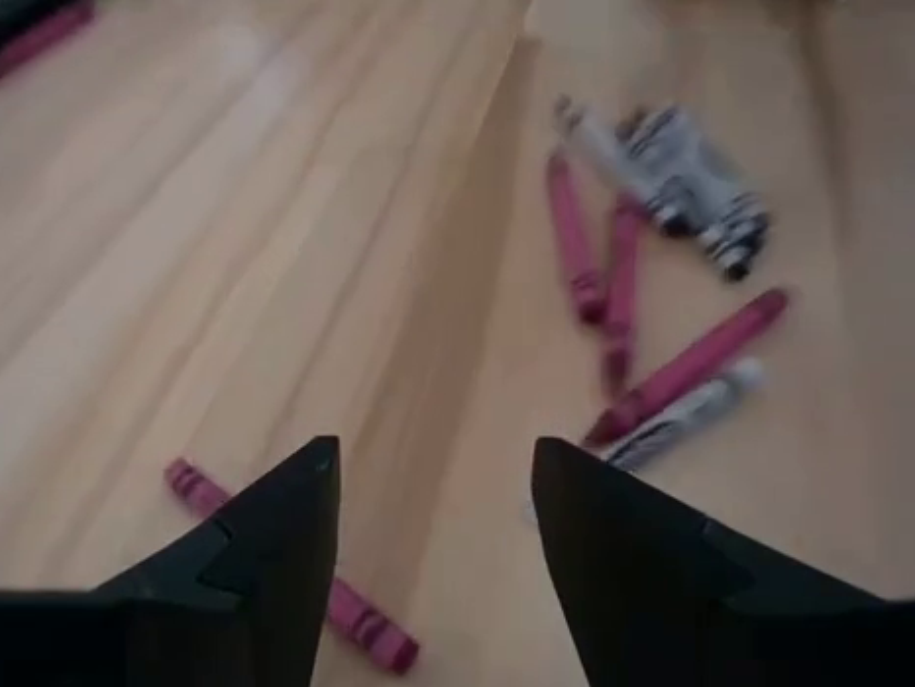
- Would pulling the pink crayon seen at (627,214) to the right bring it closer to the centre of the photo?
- No.
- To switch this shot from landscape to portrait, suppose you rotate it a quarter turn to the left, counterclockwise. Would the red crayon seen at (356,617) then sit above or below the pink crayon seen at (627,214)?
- Below.
